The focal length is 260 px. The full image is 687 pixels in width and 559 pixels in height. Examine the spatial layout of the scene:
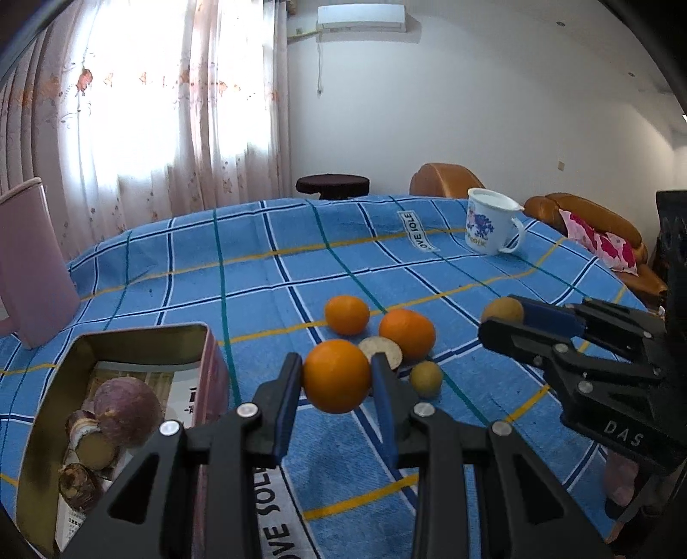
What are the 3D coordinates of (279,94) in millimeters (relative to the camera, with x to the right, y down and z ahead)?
(-494, -1755, 1787)

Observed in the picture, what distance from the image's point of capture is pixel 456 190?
1.194m

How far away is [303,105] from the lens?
2017mm

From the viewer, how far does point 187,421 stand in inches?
5.79

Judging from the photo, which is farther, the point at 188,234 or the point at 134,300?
the point at 188,234

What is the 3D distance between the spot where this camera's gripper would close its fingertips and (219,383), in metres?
0.087

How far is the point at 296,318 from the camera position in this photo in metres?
0.251

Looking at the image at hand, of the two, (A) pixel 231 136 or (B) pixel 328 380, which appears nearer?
(B) pixel 328 380

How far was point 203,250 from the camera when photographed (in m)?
0.341

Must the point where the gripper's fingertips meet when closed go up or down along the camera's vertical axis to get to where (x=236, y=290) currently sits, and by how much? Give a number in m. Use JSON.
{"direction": "up", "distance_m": 0.040}

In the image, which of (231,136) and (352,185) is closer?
(231,136)

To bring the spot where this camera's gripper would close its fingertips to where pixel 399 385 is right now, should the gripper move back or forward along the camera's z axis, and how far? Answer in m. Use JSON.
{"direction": "back", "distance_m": 0.038}

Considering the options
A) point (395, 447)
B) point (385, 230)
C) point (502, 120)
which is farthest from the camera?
point (502, 120)

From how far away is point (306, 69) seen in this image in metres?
1.800

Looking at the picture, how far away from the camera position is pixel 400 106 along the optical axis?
189.5 cm

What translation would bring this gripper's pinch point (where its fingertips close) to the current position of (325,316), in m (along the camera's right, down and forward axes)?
(-0.009, -0.015, 0.103)

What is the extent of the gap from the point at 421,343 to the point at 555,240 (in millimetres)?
400

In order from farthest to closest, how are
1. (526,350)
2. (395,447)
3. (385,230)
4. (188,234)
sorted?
(385,230), (188,234), (526,350), (395,447)

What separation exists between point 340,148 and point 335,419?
2512 millimetres

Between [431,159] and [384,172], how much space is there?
0.473 metres

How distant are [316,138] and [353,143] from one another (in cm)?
36.3

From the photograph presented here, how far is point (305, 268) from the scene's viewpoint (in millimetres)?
335

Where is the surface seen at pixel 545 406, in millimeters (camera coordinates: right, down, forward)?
(170, 91, 147)

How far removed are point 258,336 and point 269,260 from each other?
14.8 centimetres

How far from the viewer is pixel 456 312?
25.5 cm

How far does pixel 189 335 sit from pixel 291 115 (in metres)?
2.603

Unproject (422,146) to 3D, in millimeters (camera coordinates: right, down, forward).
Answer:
(804, -1360, 2059)
